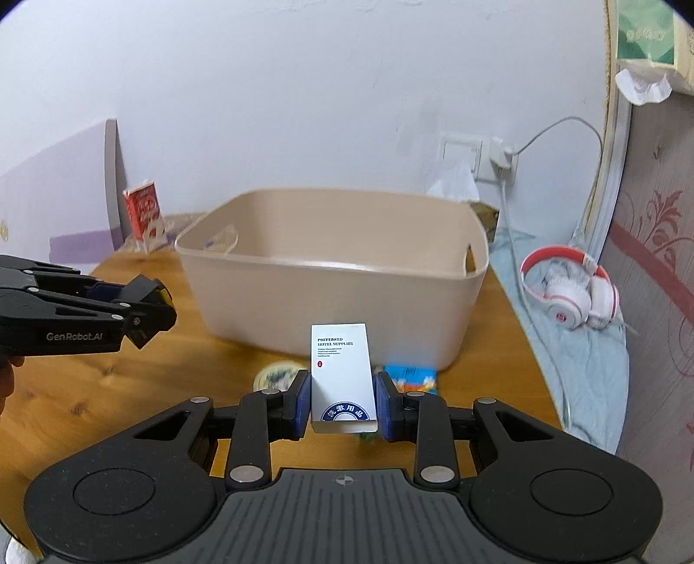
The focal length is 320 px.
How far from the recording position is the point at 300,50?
50.0 centimetres

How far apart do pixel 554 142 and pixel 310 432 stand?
0.72m

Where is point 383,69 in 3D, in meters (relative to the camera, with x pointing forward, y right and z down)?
(0.510, 0.080, -0.461)

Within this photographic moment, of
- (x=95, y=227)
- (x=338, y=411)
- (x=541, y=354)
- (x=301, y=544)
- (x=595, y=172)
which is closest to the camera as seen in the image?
(x=301, y=544)

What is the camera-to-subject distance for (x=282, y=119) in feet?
1.95

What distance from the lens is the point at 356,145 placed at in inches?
24.23

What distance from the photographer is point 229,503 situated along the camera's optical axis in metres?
0.05

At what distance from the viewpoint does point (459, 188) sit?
0.54 m

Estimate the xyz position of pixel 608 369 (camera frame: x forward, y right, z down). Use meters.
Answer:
(0.410, 0.457, 0.112)

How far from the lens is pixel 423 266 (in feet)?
1.43

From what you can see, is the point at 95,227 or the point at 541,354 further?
the point at 95,227

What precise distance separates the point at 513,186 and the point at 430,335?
54.1cm

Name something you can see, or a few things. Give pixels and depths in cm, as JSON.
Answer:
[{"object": "round wooden table", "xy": [109, 391], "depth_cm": 28.4}, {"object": "round tin", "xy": [278, 375], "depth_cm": 28.4}, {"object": "blue packet", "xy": [410, 378], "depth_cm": 28.1}, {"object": "bin", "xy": [338, 304], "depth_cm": 26.1}]

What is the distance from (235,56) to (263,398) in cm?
72.4

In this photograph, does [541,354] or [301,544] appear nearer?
[301,544]

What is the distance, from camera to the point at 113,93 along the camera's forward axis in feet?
1.80

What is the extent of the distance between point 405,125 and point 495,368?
0.51 metres

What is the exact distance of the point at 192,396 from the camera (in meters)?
0.29
